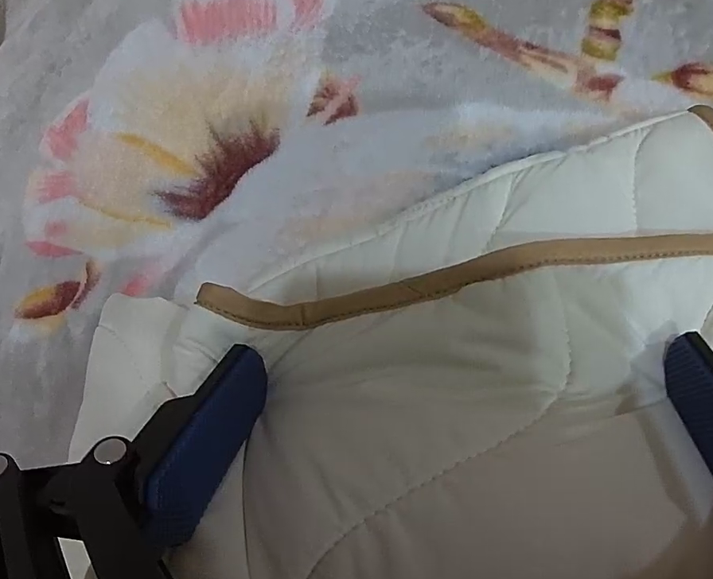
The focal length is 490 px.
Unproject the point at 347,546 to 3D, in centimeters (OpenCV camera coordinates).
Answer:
(-0.5, 6.1, 10.4)

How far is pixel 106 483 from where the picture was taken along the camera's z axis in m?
0.071

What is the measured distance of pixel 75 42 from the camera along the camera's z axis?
0.228 metres

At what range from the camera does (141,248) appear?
0.167 meters

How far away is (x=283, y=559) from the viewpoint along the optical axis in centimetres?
10.6

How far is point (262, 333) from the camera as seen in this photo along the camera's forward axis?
0.133 metres

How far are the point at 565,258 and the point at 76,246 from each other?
18.0 centimetres

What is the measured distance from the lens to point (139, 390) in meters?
0.125

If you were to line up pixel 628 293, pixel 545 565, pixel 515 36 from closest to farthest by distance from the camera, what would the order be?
pixel 545 565 → pixel 628 293 → pixel 515 36

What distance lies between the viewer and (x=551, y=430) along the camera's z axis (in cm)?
10.6

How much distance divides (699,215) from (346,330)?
0.102 metres

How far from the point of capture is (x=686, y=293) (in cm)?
10.6

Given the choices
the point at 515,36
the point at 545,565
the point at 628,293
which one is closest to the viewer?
the point at 545,565

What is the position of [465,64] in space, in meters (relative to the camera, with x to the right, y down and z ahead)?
(0.036, -0.078, 0.154)

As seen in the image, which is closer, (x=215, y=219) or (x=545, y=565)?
(x=545, y=565)

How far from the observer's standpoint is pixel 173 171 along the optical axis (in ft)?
0.573

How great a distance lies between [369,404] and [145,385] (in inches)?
2.45

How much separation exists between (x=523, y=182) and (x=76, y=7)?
0.978ft

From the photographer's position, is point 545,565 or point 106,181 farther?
point 106,181

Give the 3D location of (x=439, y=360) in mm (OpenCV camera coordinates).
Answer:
(20, 18, 118)

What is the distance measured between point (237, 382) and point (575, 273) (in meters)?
0.086

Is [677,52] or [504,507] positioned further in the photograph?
[677,52]

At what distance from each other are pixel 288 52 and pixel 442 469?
160 mm
